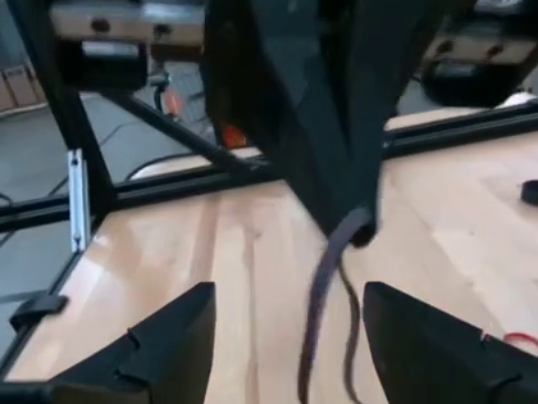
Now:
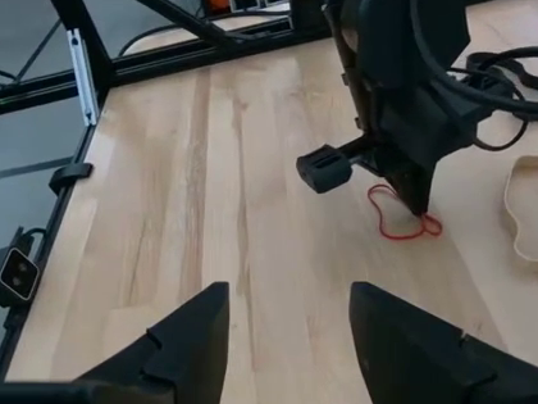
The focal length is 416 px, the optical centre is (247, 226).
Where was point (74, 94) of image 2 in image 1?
[68, 216]
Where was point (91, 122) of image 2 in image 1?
[79, 247]
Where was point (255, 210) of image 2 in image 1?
[270, 372]
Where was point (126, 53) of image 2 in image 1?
[133, 177]
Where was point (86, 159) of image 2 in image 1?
[62, 291]
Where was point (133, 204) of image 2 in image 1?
hidden
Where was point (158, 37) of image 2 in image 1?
[169, 164]
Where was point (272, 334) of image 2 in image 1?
out of view
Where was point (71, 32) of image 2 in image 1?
[72, 153]
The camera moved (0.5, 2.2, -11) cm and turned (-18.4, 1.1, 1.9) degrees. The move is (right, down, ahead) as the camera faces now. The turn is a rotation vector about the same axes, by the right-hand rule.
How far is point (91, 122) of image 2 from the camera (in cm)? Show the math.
In image 1: (79, 247)
Lens distortion: small
Without the rotation = (79, 247) rotated by (18.4, -1.1, -1.9) degrees = (62, 116)
Shift in x = 62 - 91 = -29 px
Pixels from centre = 62 - 247 = -185 px
Depth = (focal length * move right - pixels from centre * move ahead) / shift = (416 * 0.5 - (-185) * (-11)) / (-29) = (208 - 2035) / (-29) = -1827 / (-29) = 63.0 cm
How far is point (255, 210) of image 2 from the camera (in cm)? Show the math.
In image 1: (270, 372)
Lens distortion: small
Without the rotation = (270, 372) rotated by (18.4, -1.1, -1.9) degrees = (263, 232)
Shift in y = 232 - 210 = 22 px
Pixels from centre = 232 - 226 = 6 px
Depth = (focal length * move down - pixels from centre * move ahead) / shift = (416 * 2.2 - 6 * (-11)) / 22 = (915.2 - (-66)) / 22 = 981.2 / 22 = 44.6 cm
